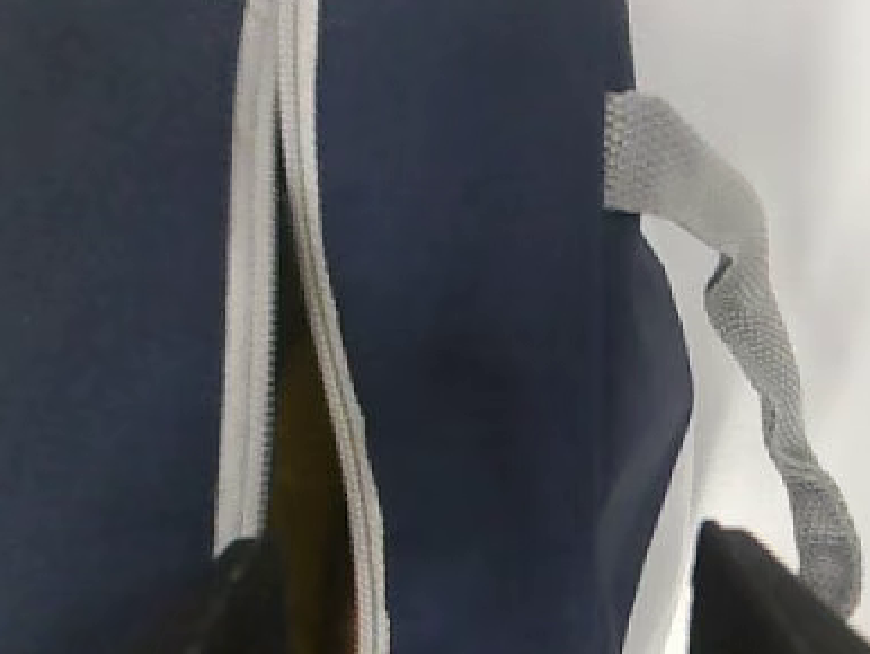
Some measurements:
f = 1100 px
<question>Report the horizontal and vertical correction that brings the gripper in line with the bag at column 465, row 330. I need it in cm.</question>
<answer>Left by 0.2 cm, up by 1.6 cm</answer>
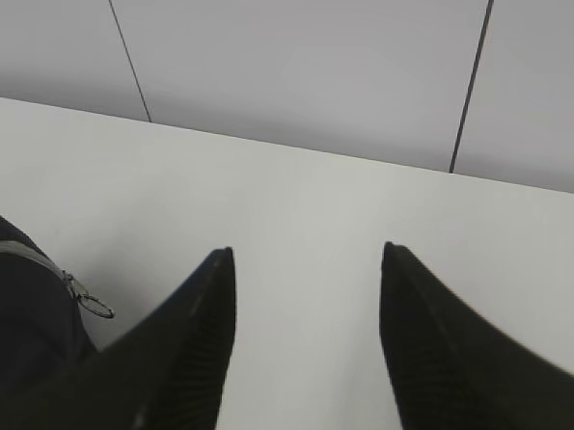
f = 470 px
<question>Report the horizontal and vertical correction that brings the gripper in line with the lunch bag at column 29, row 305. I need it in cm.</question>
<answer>Left by 14.5 cm, down by 9.1 cm</answer>
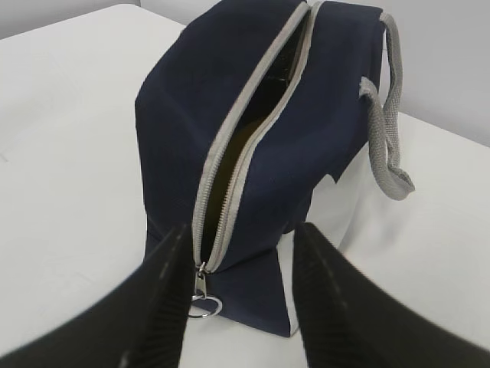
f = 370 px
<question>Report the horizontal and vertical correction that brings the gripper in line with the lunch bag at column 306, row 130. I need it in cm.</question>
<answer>Right by 3.7 cm, up by 0.6 cm</answer>
